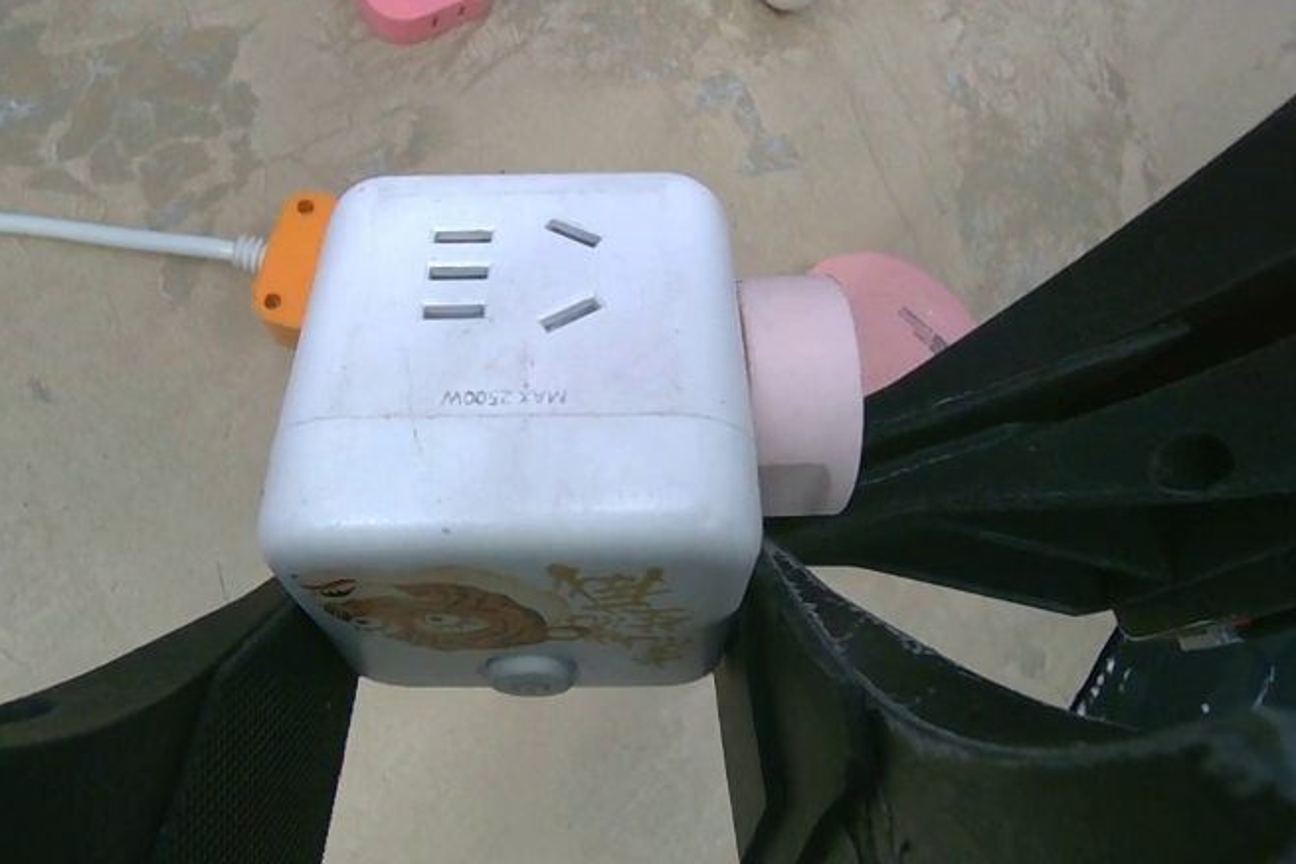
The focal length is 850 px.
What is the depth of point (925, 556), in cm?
16.0
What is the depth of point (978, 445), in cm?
13.7
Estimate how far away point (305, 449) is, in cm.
9.3
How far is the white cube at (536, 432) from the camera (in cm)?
9.7
